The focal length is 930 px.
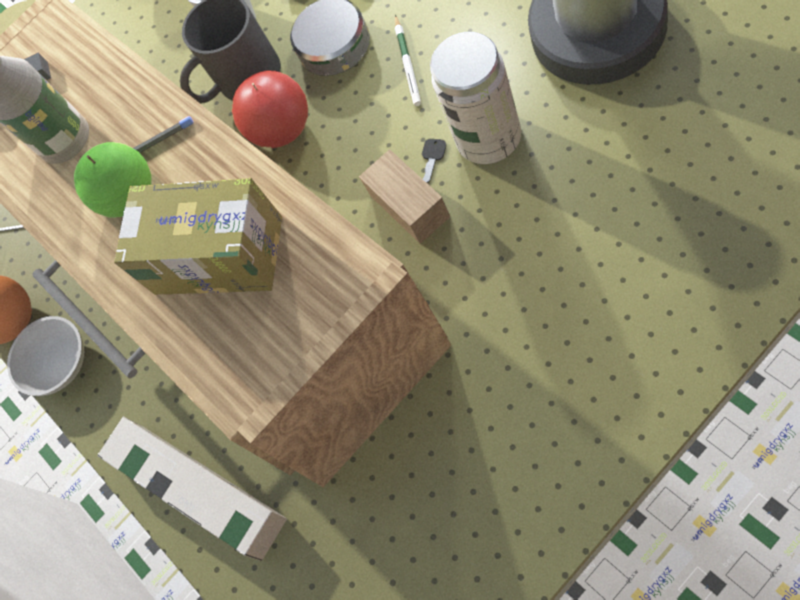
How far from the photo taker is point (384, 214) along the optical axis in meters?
0.96

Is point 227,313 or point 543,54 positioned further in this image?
point 543,54

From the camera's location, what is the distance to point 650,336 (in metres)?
0.83

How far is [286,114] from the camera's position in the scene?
38.09 inches

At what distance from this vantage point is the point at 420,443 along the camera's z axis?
85.3 cm

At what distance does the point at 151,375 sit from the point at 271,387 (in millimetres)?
276

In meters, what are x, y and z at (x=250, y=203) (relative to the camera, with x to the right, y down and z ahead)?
(-0.116, -0.075, 0.722)

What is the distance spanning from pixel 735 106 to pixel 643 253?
17.6cm

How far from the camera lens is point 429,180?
3.136ft

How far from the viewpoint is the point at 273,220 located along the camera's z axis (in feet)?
2.51

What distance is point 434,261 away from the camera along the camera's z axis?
3.020 ft

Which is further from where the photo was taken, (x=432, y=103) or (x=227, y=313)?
(x=432, y=103)

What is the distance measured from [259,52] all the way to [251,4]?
111 millimetres

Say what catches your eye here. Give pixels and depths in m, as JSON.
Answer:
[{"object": "bowl", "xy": [45, 356], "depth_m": 0.993}, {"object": "jar", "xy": [476, 97], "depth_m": 0.842}]

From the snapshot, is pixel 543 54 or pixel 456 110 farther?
pixel 543 54

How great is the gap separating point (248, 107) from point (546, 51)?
0.31m

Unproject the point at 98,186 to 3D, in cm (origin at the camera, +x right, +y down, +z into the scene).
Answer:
(-25.1, -9.4, 77.8)

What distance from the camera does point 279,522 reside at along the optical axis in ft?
2.78
